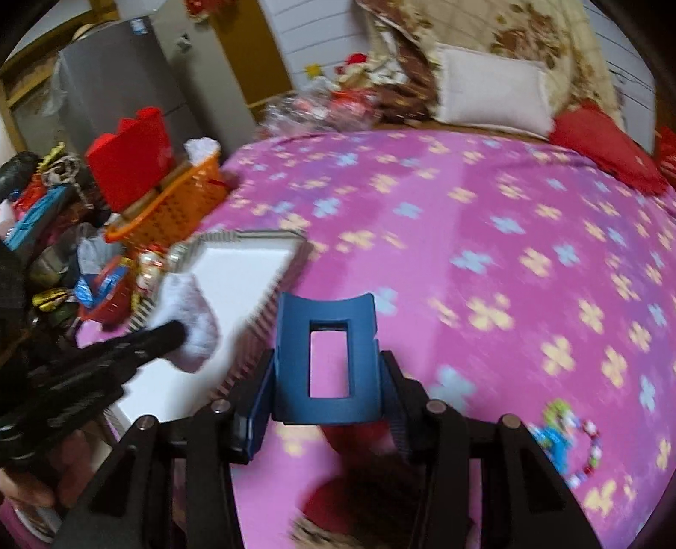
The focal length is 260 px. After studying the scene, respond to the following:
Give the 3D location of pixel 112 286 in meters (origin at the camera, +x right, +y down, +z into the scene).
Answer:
(-0.389, 0.014, 0.328)

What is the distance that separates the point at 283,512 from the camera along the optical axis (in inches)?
5.63

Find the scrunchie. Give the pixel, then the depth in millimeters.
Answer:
(191, 317), 143 millimeters

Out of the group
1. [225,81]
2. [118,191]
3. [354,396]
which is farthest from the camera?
[225,81]

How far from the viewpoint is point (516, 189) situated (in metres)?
0.344

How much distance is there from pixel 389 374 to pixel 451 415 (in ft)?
0.117

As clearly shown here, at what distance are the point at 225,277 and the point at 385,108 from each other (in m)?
0.771

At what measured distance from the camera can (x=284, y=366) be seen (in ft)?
0.382

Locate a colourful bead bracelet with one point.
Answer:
(568, 441)

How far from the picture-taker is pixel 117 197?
37.8 centimetres

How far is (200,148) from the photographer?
1.658 feet

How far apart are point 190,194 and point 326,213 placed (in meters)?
0.327

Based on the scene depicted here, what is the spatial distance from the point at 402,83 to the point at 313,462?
3.245 feet

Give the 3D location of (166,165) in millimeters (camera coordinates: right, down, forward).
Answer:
(-378, -252, 459)

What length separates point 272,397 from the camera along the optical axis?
10.2 cm

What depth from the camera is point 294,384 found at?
0.370ft

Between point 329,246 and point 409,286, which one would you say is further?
point 329,246

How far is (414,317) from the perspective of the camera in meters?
0.246

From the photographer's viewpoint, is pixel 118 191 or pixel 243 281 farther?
pixel 118 191
